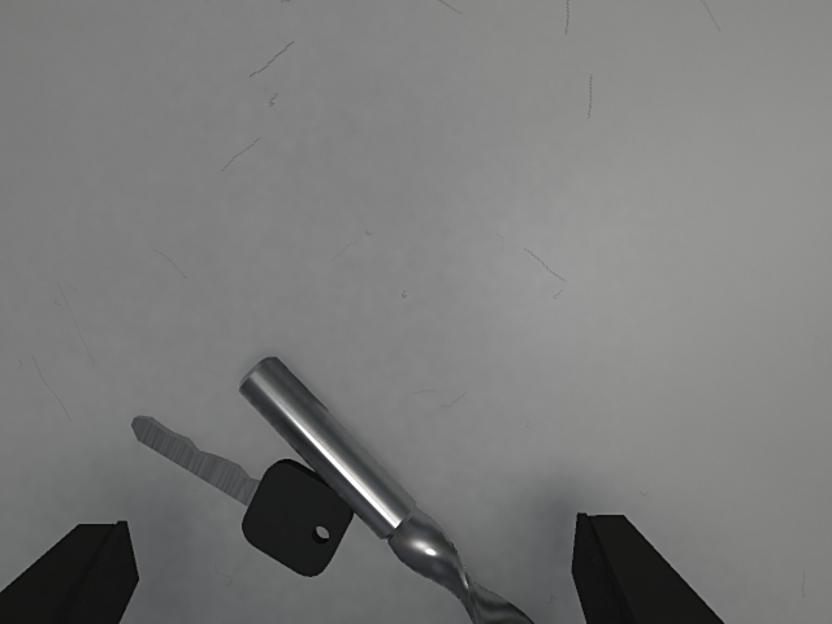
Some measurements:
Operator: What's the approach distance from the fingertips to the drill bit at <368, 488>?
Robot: 0.017 metres.
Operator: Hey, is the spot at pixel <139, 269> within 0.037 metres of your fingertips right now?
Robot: No.
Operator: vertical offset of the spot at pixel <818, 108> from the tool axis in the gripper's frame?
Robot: Up by 0.072 metres.
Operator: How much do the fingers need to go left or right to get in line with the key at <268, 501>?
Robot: Left by 0.021 metres.
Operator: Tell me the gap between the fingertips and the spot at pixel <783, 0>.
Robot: 0.123 metres.
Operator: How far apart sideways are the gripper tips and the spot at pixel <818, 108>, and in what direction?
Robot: Right by 0.083 metres.
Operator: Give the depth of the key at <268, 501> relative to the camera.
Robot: 0.156 metres.
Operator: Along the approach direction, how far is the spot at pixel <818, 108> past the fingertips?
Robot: 0.029 metres.
